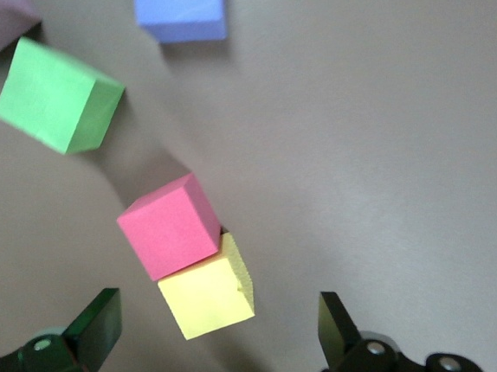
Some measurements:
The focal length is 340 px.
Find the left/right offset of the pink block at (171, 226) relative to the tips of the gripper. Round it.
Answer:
left 2 inches
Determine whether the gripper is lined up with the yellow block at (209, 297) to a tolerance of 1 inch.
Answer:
no
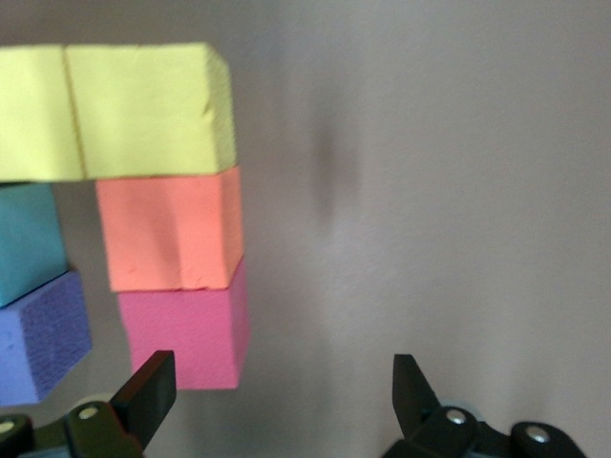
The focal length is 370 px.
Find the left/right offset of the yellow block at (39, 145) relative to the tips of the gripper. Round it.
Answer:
left 4 inches
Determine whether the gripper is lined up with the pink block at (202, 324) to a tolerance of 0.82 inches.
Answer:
no
